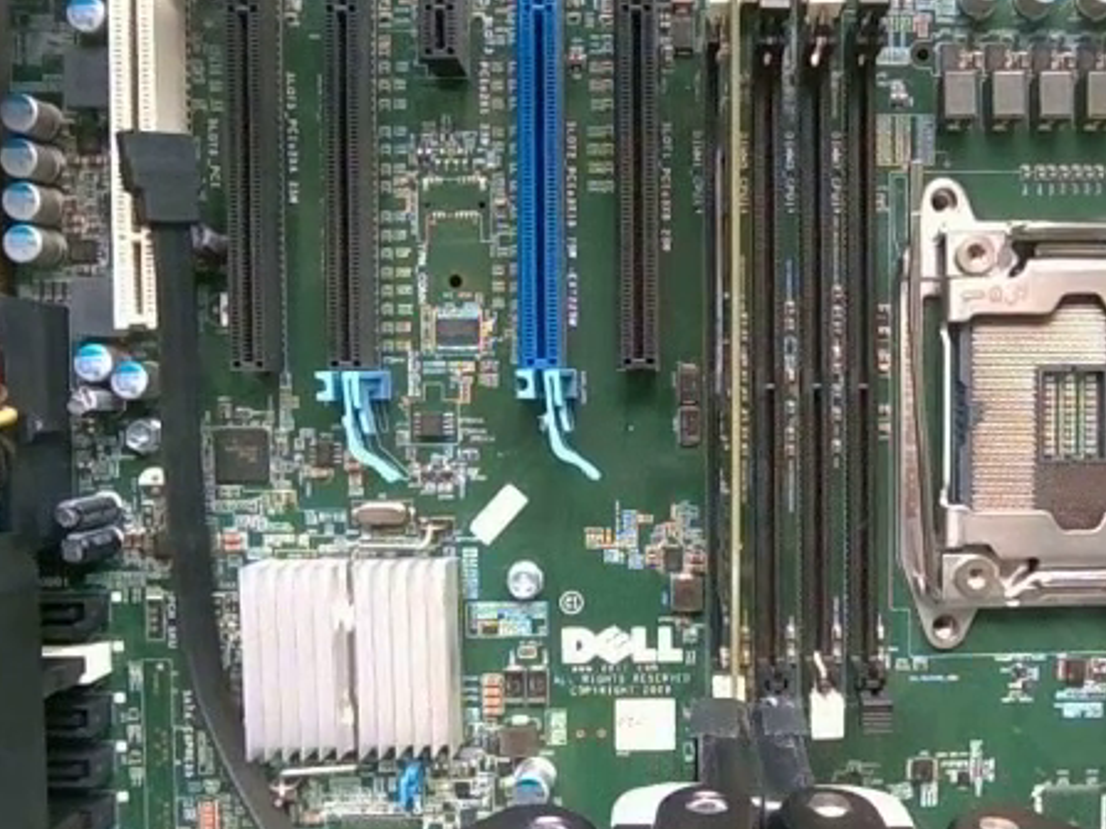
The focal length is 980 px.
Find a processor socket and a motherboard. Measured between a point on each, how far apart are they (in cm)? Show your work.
Processor socket: at (1067, 350), depth ≈ 21.3 cm
Motherboard: at (731, 288), depth ≈ 21.3 cm
Offset in the image plane ≈ 7.5 cm
Depth offset = 21.3 - 21.3 = 0.0 cm
Distance = sqrt(offset in the image plane^2 + depth offset^2) = sqrt(7.5^2 + 0.0^2) = 7.5 cm
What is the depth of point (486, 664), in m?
0.215
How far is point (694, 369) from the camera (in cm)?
21.4
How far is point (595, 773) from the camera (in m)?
0.216
